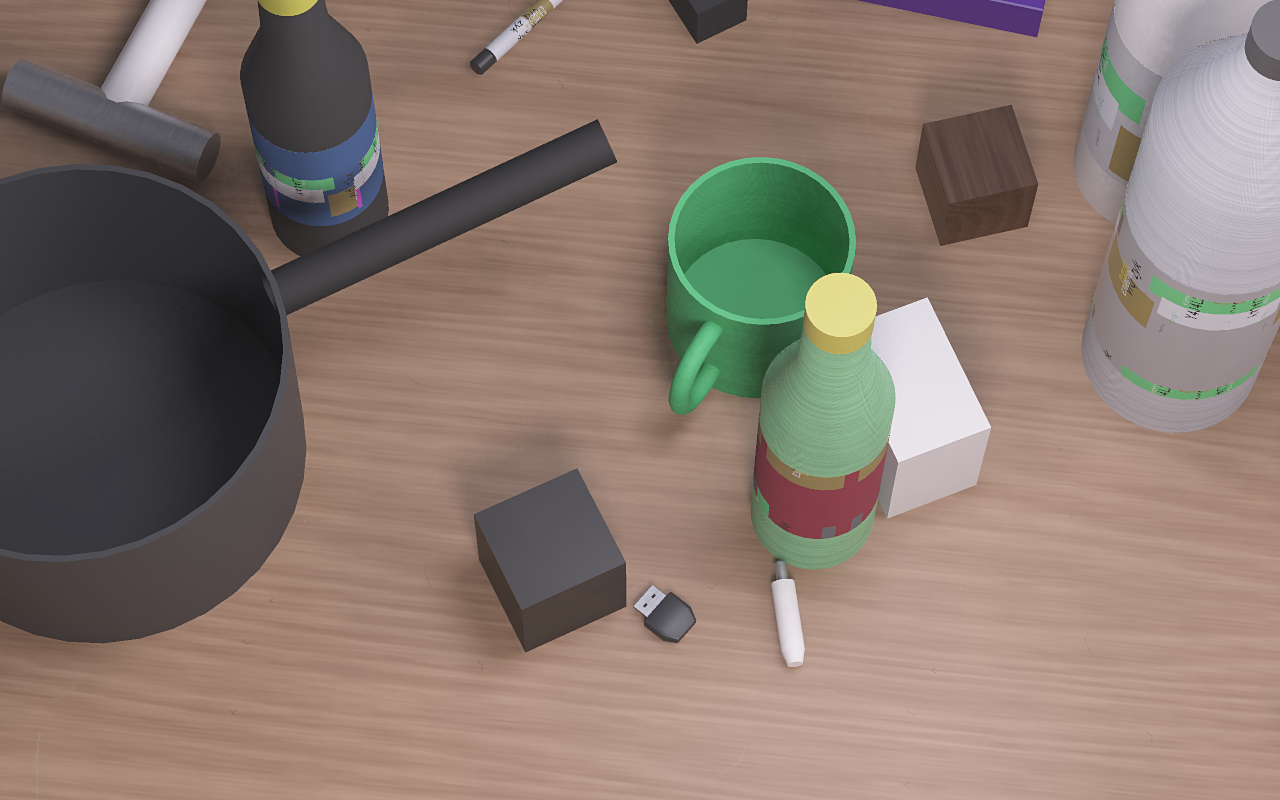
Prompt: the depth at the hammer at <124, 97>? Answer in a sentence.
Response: Along the camera's viewing axis, the hammer at <124, 97> is 1.61 meters out.

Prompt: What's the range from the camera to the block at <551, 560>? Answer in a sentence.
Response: Looking through the camera, the block at <551, 560> is about 1.47 meters away.

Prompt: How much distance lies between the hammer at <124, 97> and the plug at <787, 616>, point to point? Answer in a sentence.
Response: Going straight from the hammer at <124, 97> to the plug at <787, 616> covers 0.43 meters.

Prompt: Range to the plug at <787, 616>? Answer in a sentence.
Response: In this image, the depth of the plug at <787, 616> is roughly 1.51 meters.

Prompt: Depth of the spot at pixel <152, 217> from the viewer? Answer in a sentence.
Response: The spot at pixel <152, 217> is at a depth of 1.53 meters.

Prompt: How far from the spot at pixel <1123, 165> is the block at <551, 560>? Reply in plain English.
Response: Straight-line distance, the block at <551, 560> to the spot at pixel <1123, 165>: 0.35 meters.

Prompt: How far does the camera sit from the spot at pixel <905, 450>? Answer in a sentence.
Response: As far as I can tell, the spot at pixel <905, 450> is 1.48 meters from the camera.

